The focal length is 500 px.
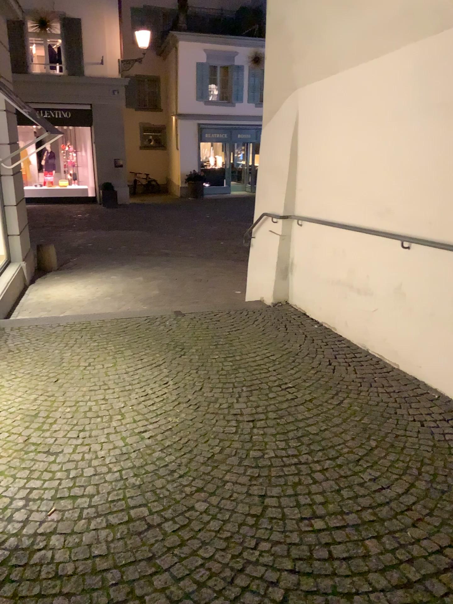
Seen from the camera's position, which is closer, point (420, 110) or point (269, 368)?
point (420, 110)

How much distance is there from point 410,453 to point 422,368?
85 centimetres

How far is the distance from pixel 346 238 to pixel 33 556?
115 inches

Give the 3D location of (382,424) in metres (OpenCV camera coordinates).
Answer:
(0.80, 0.66, 2.55)

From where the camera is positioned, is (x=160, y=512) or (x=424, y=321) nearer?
(x=160, y=512)

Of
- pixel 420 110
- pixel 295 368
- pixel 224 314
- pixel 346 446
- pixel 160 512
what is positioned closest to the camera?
pixel 160 512

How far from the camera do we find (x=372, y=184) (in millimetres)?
3367

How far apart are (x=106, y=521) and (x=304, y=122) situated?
3615 mm

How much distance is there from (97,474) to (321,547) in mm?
980

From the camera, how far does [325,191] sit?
4035 mm

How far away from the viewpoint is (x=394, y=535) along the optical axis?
1.79 meters

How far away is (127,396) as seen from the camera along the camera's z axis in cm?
292

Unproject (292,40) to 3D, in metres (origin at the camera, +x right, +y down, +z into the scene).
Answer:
(0.60, -2.27, 4.44)

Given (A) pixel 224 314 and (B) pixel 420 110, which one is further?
(A) pixel 224 314

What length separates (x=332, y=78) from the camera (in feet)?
12.5

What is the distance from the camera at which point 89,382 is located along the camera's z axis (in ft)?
10.2

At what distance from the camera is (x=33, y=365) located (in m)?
3.38

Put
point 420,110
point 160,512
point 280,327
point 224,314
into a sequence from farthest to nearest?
point 224,314 > point 280,327 > point 420,110 > point 160,512

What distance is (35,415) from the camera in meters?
2.65

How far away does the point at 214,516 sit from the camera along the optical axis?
6.16ft

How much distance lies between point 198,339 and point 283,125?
2.21m

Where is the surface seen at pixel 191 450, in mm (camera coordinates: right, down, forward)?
(-162, 731, 2348)

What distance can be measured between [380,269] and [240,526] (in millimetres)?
2112
